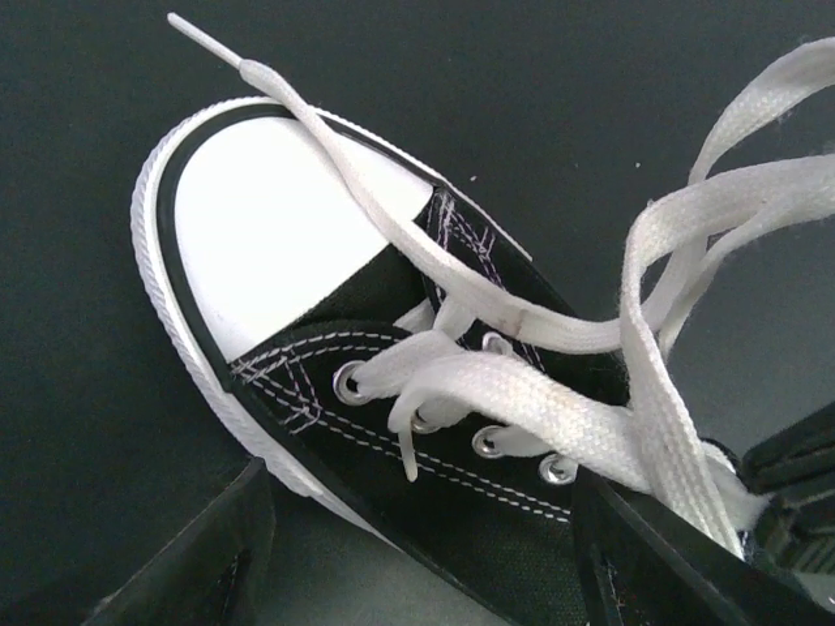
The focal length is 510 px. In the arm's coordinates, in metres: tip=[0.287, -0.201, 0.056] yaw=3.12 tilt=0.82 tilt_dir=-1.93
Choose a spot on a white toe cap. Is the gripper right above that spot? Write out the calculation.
White toe cap: at (274, 223)
Going straight down, the gripper lands at: (392, 493)
Offset right in the picture ~ -0.031 m
Offset up in the picture ~ 0.056 m
Picture right, in the arm's axes = (cos(yaw), sin(yaw)) = (cos(3.12), sin(3.12)) = (-1.000, 0.022)
Picture up, in the arm's axes = (-sin(yaw), cos(yaw)) = (-0.022, -1.000)
Move = offset right * picture right + offset up * picture up = -0.031 * (-1.000, 0.022) + 0.056 * (-0.022, -1.000) = (0.030, -0.057) m
Target = tip + move = (0.287, -0.201) + (0.030, -0.057) = (0.317, -0.258) m
Length of the move = sqrt(0.030**2 + (-0.057)**2) = 0.064 m
Lined up (within 0.02 m)? 0.064 >= 0.02, so no
